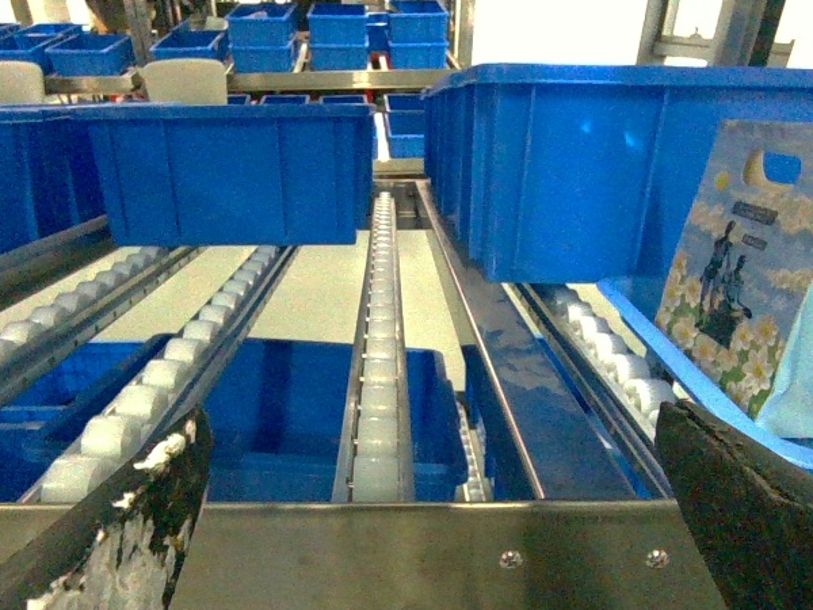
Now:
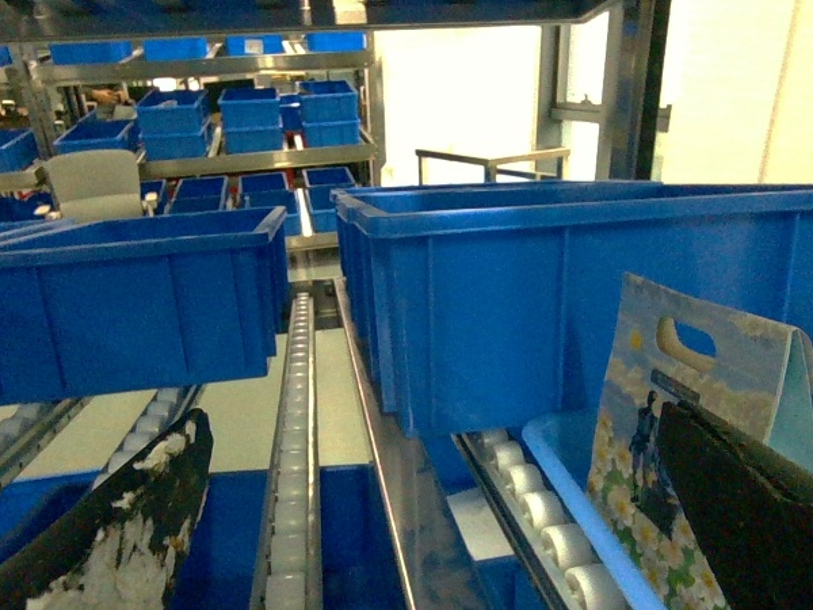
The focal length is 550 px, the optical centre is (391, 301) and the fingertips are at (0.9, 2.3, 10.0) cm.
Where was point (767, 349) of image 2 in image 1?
out of view
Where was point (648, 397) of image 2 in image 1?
[726, 228]
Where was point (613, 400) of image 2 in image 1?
[690, 241]
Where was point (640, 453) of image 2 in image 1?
[710, 280]
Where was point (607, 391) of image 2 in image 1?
[686, 234]
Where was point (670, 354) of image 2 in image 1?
[754, 185]
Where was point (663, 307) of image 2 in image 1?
[755, 141]
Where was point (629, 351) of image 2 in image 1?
[714, 193]
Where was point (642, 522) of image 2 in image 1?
[703, 341]
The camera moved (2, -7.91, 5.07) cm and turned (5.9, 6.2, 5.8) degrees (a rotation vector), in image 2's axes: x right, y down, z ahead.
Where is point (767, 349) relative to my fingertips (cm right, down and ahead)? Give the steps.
Same point in image 1: out of view, so can't triangulate
Estimated depth ≈ 21.5 cm
Right of the camera ≈ 14.9 cm
Down from the camera ≈ 1.9 cm
Offset = (right, down, depth) - fingertips = (14.9, 1.9, 21.5) - (0.9, 2.3, 10.0) = (14.0, -0.4, 11.5) cm
Between the fingers? no
